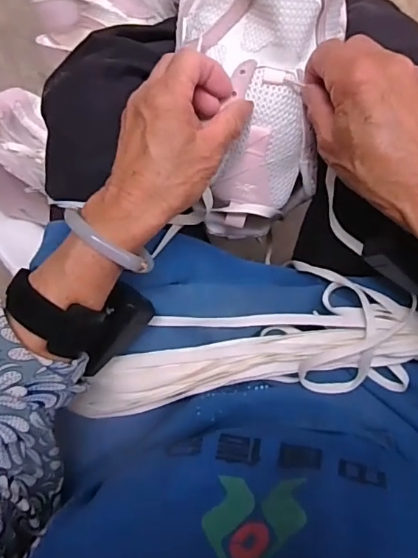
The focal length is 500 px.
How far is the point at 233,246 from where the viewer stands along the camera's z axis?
2.541 feet

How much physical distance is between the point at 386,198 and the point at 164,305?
0.611 feet

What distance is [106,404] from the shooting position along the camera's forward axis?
40.2cm

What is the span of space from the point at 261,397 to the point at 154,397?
8.4 cm

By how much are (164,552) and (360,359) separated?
0.619ft

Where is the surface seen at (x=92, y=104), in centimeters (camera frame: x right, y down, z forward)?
(-8.9, -13.3, 37.8)

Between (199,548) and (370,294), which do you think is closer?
(199,548)

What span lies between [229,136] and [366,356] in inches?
7.51

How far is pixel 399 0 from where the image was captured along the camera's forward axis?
72.8 cm

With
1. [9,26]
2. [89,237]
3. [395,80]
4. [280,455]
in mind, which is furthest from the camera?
[9,26]

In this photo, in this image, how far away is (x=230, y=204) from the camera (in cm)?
39.3

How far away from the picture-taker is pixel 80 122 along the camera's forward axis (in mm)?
387

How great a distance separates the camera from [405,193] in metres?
0.278

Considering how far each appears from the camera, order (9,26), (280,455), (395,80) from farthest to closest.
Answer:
(9,26)
(280,455)
(395,80)

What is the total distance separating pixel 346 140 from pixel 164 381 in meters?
0.227

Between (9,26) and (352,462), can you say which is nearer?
(352,462)

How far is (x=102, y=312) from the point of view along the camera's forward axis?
33.6 cm

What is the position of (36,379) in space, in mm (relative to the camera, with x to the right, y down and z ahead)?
(-103, 60, 301)

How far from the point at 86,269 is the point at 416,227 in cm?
19.6

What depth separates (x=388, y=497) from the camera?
1.024ft

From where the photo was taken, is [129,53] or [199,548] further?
[129,53]

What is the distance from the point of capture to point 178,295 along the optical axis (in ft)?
1.316

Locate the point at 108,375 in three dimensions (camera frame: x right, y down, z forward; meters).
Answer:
(-0.081, 0.077, 0.402)
